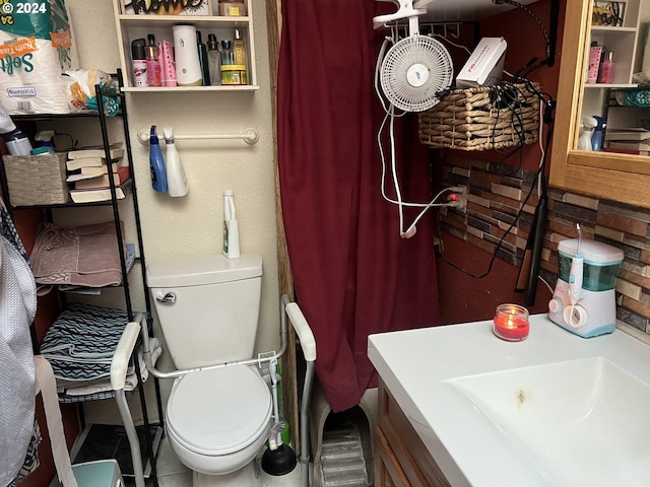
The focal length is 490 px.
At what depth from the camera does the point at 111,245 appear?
1.75 meters

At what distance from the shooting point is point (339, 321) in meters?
1.73

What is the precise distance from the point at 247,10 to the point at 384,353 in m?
1.25

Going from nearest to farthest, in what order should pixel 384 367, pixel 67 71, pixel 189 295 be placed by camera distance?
pixel 384 367 → pixel 67 71 → pixel 189 295

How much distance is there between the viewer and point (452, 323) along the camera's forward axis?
187cm

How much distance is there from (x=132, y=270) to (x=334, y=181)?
3.06 feet

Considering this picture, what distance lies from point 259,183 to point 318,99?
54cm

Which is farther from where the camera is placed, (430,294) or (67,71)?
(430,294)

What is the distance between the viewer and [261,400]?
1.67 meters

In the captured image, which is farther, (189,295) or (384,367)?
(189,295)

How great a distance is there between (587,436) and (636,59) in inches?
28.9

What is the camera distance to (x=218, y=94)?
1.87 metres

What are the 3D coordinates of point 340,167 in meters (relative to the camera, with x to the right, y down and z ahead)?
(0.05, -0.26, 1.65)

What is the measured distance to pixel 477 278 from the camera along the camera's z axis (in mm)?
1667

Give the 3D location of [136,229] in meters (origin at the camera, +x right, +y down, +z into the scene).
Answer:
(-0.74, -0.05, 1.92)

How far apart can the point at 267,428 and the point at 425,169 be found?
41.1 inches

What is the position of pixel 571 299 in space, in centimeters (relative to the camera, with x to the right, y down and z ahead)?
(58, 13, 115)

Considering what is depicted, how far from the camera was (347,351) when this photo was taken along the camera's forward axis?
1.75 m

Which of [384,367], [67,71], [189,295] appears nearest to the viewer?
[384,367]

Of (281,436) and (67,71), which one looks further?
(281,436)

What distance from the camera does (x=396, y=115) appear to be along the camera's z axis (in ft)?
5.18

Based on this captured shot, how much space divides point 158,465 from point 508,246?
160cm

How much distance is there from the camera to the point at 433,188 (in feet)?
6.29
